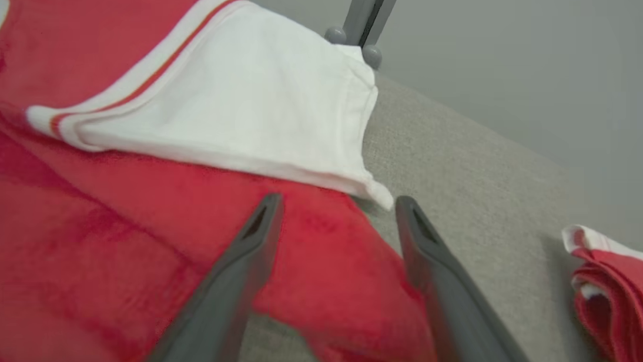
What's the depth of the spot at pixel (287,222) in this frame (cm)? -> about 11.3 cm
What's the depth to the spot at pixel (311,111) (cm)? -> about 13.7 cm
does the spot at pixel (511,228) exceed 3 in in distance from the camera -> yes
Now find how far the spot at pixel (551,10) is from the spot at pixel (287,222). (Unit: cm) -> about 48.1 cm
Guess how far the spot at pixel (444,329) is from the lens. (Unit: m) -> about 0.063 m
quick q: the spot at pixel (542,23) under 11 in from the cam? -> no
